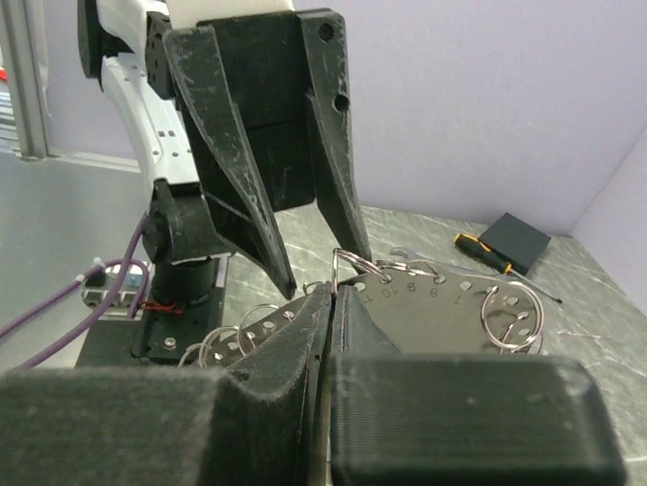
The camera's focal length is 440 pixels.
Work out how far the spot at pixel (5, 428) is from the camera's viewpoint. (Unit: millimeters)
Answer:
33 millimeters
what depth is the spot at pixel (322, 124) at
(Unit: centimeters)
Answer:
20.2 centimeters
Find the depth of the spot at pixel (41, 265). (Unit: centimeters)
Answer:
51.3 centimeters
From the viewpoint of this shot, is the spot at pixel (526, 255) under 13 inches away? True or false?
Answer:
false
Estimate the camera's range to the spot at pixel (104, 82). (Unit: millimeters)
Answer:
517 millimeters
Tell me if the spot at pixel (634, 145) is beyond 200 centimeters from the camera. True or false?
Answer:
false
